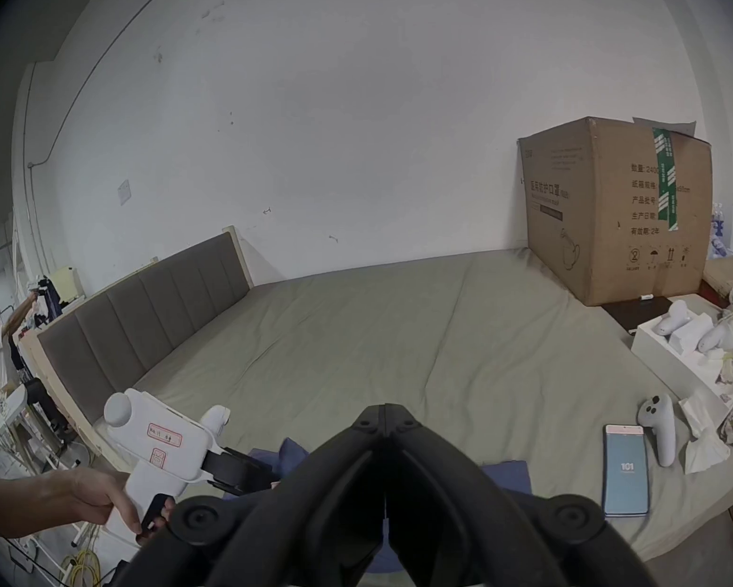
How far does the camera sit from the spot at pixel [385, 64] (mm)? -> roughly 902 millimeters
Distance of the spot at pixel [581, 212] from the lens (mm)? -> roughly 542 millimeters
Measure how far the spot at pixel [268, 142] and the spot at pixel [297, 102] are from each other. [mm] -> roughly 249 millimeters
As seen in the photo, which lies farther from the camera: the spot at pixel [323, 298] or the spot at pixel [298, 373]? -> the spot at pixel [323, 298]
